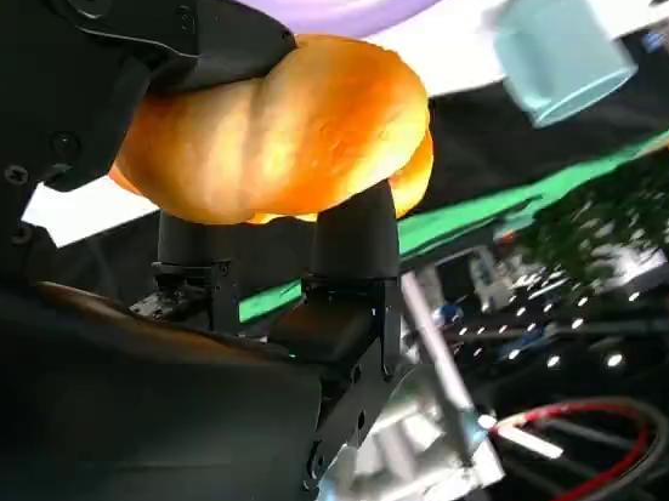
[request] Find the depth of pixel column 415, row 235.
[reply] 0.918 metres
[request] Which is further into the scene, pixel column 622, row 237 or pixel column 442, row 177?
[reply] Pixel column 622, row 237
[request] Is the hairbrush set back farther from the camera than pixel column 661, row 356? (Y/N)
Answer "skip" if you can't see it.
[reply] skip
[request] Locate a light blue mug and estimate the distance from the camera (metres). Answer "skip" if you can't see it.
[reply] column 553, row 47, 0.364 metres
